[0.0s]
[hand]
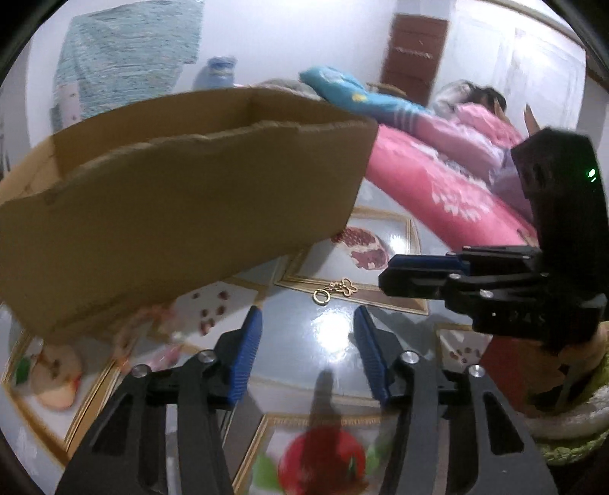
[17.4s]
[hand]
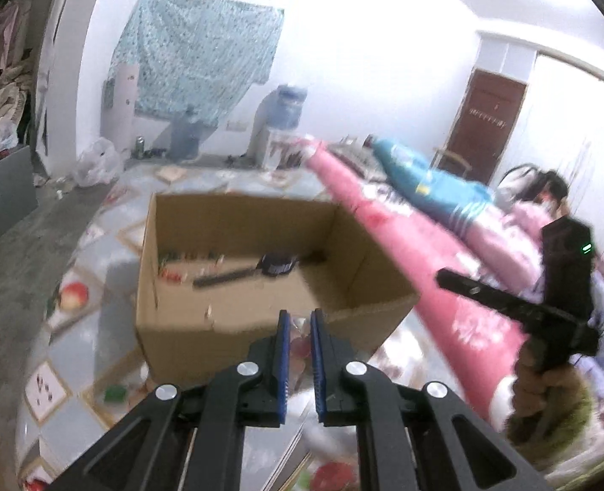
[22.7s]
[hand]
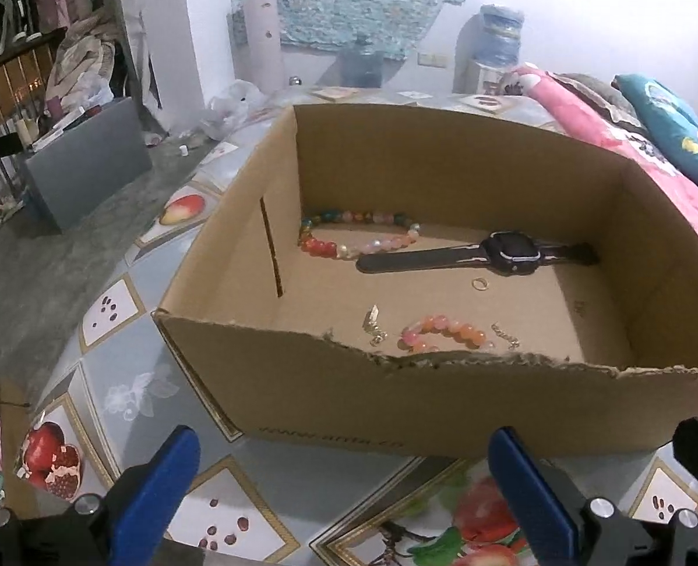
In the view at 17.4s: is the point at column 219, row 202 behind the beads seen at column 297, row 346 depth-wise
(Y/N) Y
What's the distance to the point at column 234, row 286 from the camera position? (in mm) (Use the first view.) roughly 167mm
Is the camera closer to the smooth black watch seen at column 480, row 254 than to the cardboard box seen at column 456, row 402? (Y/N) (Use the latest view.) N
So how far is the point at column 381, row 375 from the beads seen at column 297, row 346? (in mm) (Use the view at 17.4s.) roughly 51mm
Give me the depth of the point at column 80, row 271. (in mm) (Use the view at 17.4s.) roughly 281mm
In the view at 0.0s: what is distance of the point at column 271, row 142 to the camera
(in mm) roughly 115mm
